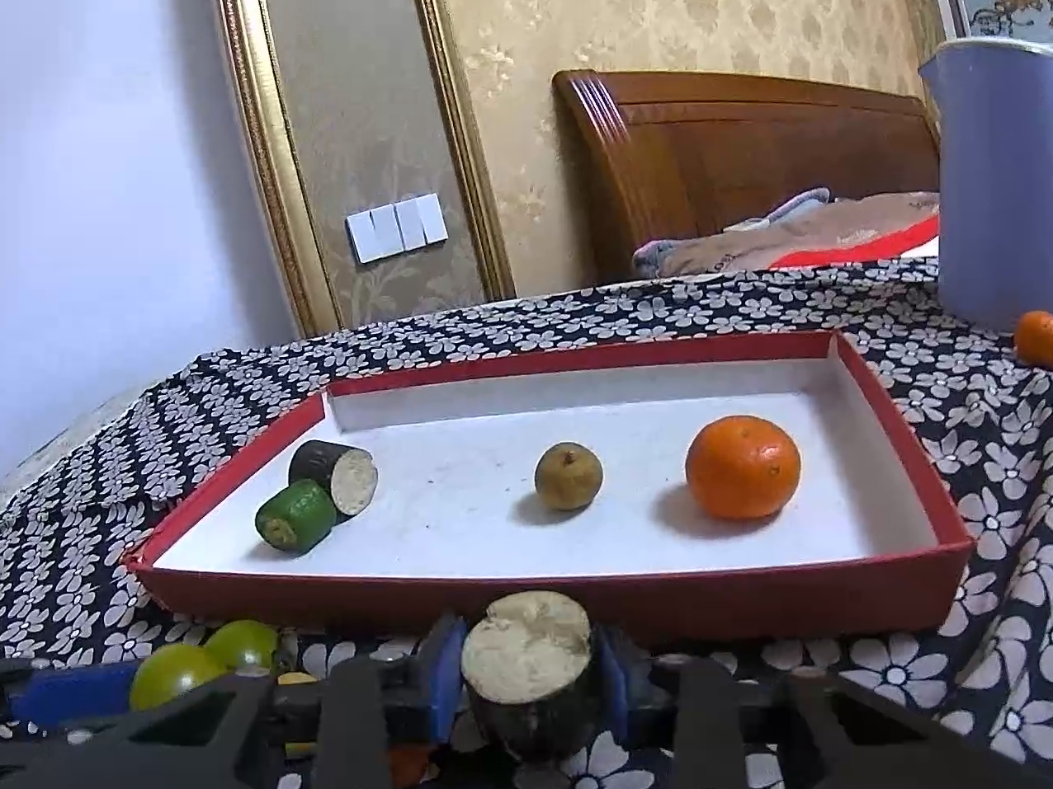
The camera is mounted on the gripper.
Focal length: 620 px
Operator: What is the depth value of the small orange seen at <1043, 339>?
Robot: 28.2 centimeters.
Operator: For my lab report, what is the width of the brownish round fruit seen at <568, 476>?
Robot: 2.8 centimeters.
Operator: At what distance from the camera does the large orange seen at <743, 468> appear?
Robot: 21.6 centimeters.
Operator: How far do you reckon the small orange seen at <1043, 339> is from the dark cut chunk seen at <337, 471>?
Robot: 42.7 centimeters.
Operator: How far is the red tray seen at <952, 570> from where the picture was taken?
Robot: 14.6 centimeters.
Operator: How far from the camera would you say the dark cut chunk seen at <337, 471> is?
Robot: 28.2 centimeters.
